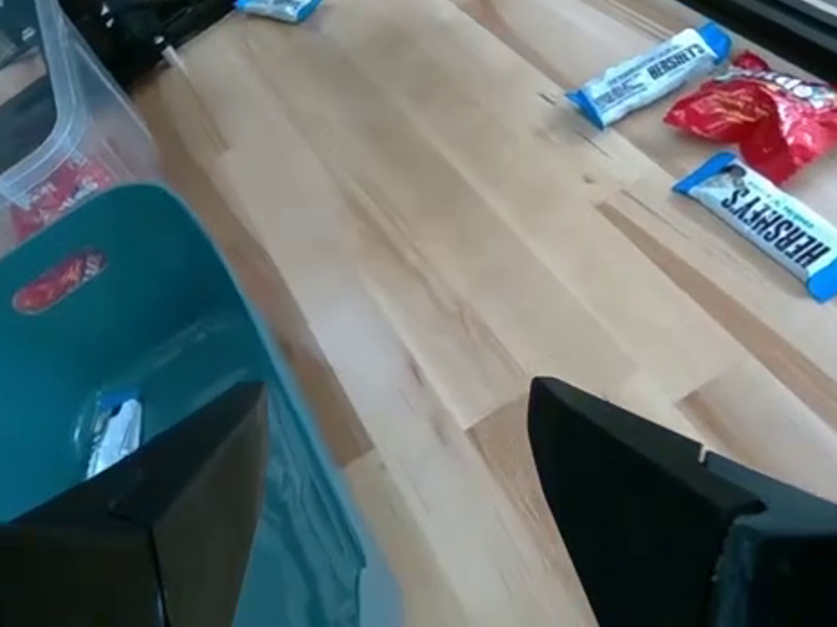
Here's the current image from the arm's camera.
Prompt: Locate the teal tub at (11,358) first; is the blue-and-white candy packet at (828,259) on its left or right side in the image?
Response: Right.

Prompt: Which lateral direction should the end effector move to line up with the crinkly glossy red packet at (756,109)?
Response: Right.

Prompt: To reach the crinkly glossy red packet at (756,109), which vertical direction in the picture must the blue-and-white candy packet at (828,259) travel?
Response: Up.

Prompt: To get to the teal tub at (11,358), does the blue-and-white candy packet at (828,259) need to travel up or down in the frame?
Response: Down.

Prompt: would the gripper's fingertips end up short of the blue-and-white candy packet at (828,259) after going 9 centimetres forward? Yes or no?
Response: Yes.

